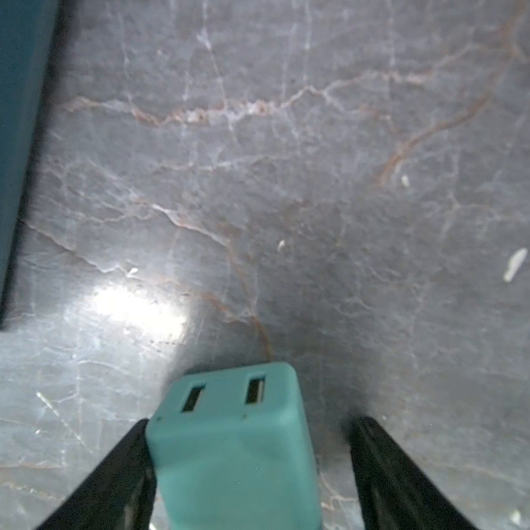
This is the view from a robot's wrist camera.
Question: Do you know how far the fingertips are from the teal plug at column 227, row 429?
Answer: ~2.6cm.

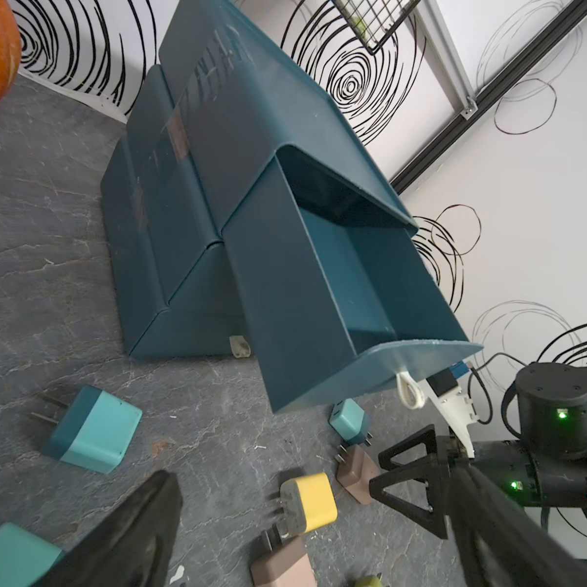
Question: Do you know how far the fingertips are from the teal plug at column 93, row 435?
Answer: ~19.0cm.

